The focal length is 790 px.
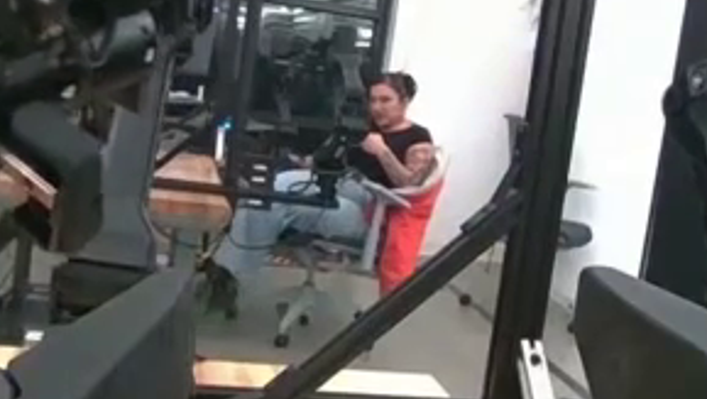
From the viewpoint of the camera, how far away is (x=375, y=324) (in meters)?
0.689

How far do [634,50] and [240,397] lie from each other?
3.457 m

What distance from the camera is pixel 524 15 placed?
423.3 cm

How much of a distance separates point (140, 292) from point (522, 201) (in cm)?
61.9

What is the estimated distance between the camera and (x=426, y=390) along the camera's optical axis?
0.830 metres

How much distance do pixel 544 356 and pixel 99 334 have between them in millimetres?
666

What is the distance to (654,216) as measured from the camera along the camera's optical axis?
3080 millimetres

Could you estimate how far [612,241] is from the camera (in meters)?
3.785

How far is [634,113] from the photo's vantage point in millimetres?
3741

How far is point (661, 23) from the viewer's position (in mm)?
3698

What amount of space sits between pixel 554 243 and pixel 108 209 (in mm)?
381

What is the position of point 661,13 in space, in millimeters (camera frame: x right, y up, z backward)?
(1423, 864, -3693)

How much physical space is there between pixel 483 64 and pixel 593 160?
0.844m

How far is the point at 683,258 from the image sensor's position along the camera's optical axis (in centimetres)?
290.8

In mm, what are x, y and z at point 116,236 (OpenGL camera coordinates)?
(-189, -29, -623)

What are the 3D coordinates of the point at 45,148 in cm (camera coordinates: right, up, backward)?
(-13.9, 2.3, -34.9)

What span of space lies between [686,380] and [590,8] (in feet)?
2.131

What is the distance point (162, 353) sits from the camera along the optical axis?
9.0cm
